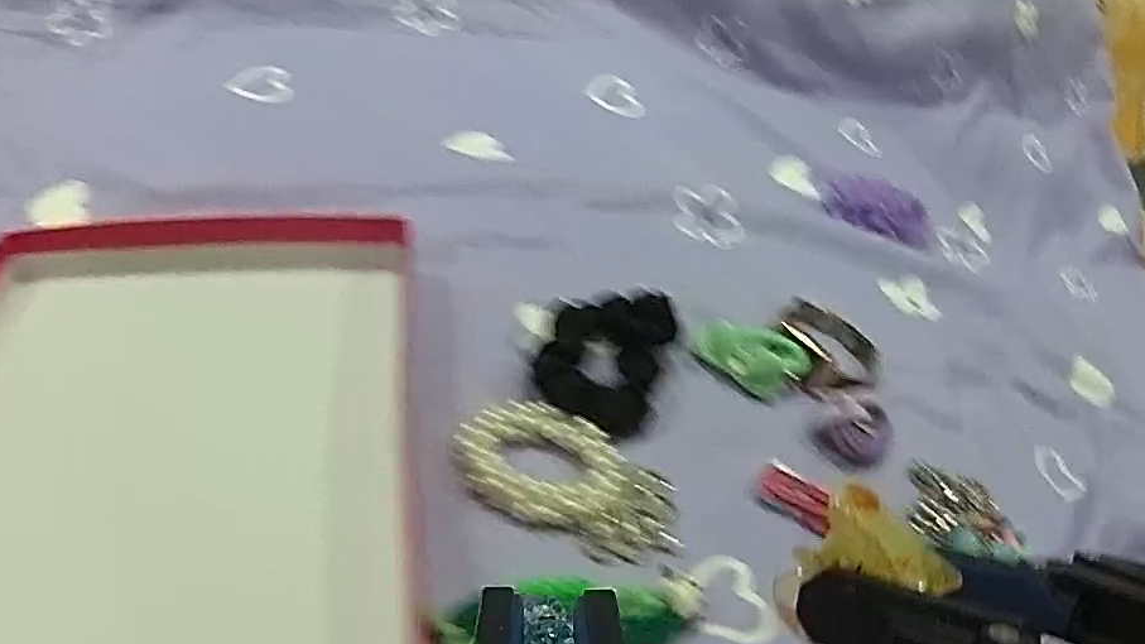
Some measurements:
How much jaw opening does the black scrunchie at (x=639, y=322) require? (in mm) Maybe 50 mm.
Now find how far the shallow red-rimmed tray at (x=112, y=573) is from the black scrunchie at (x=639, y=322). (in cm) About 23.2 cm apart.
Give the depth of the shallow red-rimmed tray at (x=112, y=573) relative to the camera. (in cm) The depth is 23.3 cm.
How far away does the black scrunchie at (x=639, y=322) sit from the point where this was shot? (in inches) Looks like 13.1 in.
